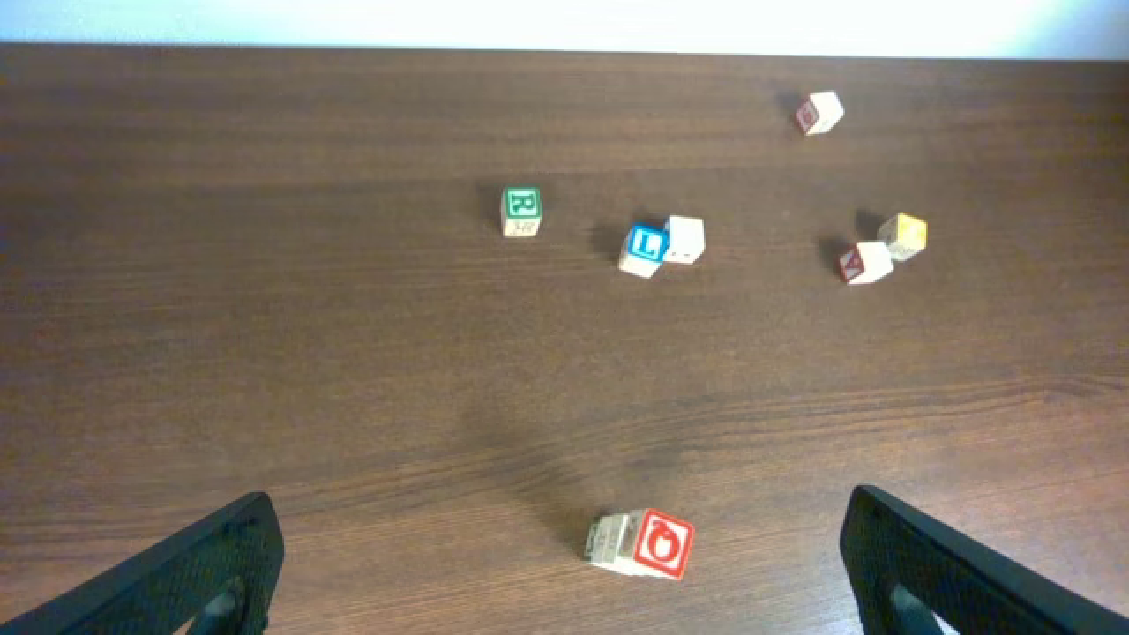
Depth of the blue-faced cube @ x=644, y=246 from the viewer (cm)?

The z-distance from the camera to the blue-faced cube @ x=644, y=246 is 48.7 centimetres.

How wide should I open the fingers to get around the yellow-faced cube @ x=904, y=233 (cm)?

From the image, the width of the yellow-faced cube @ x=904, y=233 is estimated at 4.3 centimetres.

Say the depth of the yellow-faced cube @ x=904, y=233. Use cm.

Measured from the camera, the yellow-faced cube @ x=904, y=233 is 54.9 centimetres away.

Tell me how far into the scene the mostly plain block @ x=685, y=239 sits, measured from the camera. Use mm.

The mostly plain block @ x=685, y=239 sits 497 millimetres from the camera.

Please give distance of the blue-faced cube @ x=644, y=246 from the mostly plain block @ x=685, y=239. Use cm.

The real-world distance between the blue-faced cube @ x=644, y=246 and the mostly plain block @ x=685, y=239 is approximately 3.9 centimetres.

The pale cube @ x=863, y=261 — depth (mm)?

The pale cube @ x=863, y=261 has a depth from the camera of 527 millimetres.

